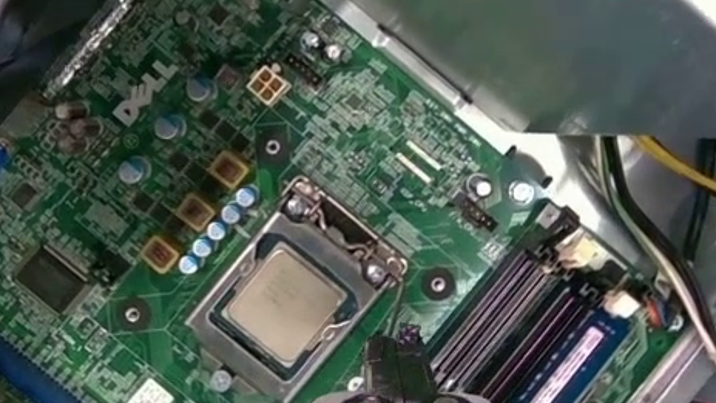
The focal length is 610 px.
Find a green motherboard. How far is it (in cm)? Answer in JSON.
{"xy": [221, 121], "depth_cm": 21.3}
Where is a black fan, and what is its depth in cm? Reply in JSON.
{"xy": [8, 17], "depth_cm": 15.2}
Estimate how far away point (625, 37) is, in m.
0.10
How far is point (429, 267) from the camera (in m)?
0.22
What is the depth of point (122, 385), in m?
0.21
